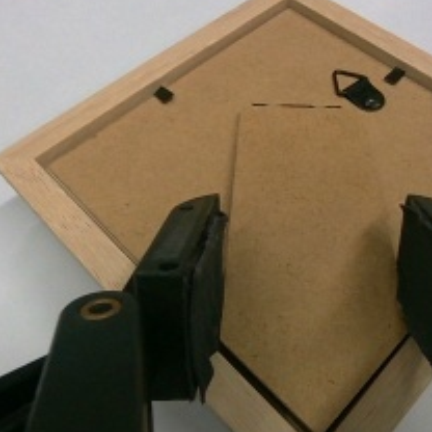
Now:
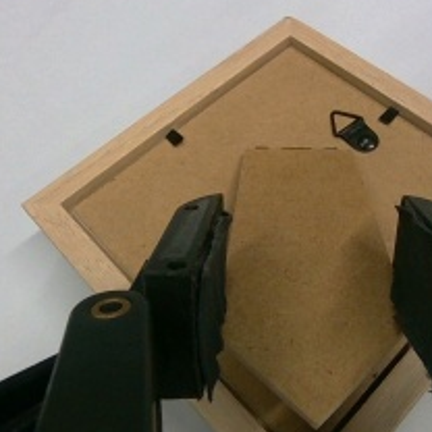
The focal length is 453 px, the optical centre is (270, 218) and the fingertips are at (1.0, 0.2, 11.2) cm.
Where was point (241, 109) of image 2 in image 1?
[237, 67]
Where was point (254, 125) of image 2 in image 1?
[251, 83]
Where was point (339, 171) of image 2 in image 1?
[343, 138]
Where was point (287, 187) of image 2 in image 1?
[288, 160]
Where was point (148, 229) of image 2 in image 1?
[133, 187]
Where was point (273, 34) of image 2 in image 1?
out of view
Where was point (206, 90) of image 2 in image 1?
[199, 46]
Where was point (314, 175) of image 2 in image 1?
[316, 144]
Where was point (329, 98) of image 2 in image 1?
[330, 58]
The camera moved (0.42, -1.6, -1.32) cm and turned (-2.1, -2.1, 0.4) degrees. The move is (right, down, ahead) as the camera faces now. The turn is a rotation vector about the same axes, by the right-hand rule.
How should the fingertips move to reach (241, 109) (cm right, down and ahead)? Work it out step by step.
In image 1: (237, 67)
Lens distortion: small
Corrected for the turn = (237, 67) rotated by (2.1, 2.1, -0.4) degrees = (252, 49)
Shift in y = 49 - 109 = -60 px
Pixels from centre = 49 - 218 = -169 px
Depth = (focal length * move down - pixels from centre * move ahead) / shift = (453 * (-1.6) - (-169) * (-1.32)) / (-60) = (-724.8 - 223.08) / (-60) = -947.88 / (-60) = 15.8 cm
Right of the camera = (x - centre x) * depth / focal length = (241 - 270) * 15.8 / 453 = -1.0 cm
Down from the camera = (y - centre y) * depth / focal length = (109 - 218) * 15.8 / 453 = -3.8 cm
From the fingertips = (right, down, depth) - fingertips = (-1.0, -3.8, 15.8) - (1.0, 0.2, 11.2) = (-2.0, -4.0, 4.6) cm
Between the fingers? no
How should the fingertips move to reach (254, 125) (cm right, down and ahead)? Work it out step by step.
In image 1: (251, 83)
Lens distortion: small
Corrected for the turn = (251, 83) rotated by (2.1, 2.1, -0.4) degrees = (266, 65)
Shift in y = 65 - 125 = -60 px
Pixels from centre = 65 - 218 = -153 px
Depth = (focal length * move down - pixels from centre * move ahead) / shift = (453 * (-1.6) - (-153) * (-1.32)) / (-60) = (-724.8 - 201.96) / (-60) = -926.76 / (-60) = 15.4 cm
Right of the camera = (x - centre x) * depth / focal length = (254 - 270) * 15.4 / 453 = -0.5 cm
Down from the camera = (y - centre y) * depth / focal length = (125 - 218) * 15.4 / 453 = -3.2 cm
From the fingertips = (right, down, depth) - fingertips = (-0.5, -3.2, 15.4) - (1.0, 0.2, 11.2) = (-1.5, -3.4, 4.2) cm
Between the fingers? no
